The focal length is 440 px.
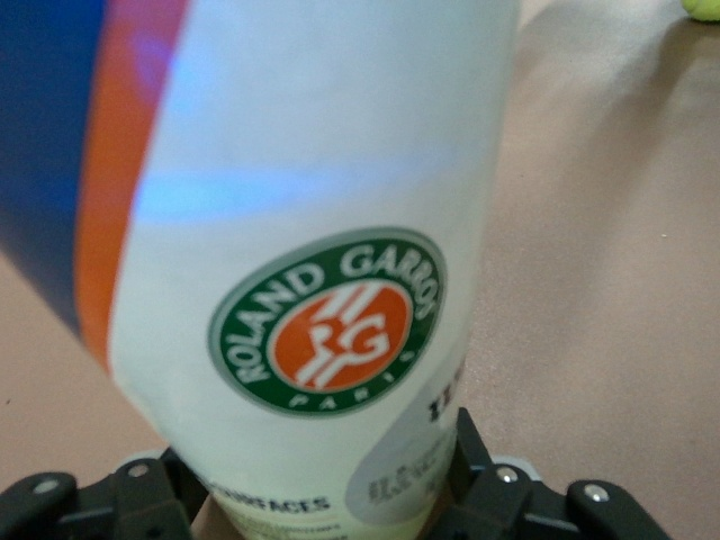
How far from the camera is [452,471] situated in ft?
0.451

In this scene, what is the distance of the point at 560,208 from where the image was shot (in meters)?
0.239

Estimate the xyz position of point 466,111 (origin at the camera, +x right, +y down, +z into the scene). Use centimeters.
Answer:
(1.5, -2.3, 6.1)

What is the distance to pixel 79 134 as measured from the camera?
0.162 ft

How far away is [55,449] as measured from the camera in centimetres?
16.6

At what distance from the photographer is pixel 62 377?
188mm

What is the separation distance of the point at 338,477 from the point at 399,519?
3.6 centimetres

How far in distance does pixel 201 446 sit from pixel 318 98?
0.067 meters

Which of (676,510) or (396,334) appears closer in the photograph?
(396,334)

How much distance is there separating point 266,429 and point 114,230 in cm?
4.1

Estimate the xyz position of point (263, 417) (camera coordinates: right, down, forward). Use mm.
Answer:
(-17, 24, 73)

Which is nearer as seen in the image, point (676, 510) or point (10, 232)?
point (10, 232)

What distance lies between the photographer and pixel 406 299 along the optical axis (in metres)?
0.068

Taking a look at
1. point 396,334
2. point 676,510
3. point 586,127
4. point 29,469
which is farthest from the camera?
point 586,127

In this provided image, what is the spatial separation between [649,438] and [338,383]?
141 millimetres

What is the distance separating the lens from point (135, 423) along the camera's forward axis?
0.562ft

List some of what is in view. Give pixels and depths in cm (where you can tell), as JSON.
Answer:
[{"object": "white ball can", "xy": [315, 225], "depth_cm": 5.6}, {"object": "tennis ball", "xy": [700, 8]}]

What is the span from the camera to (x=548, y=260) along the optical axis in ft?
0.705
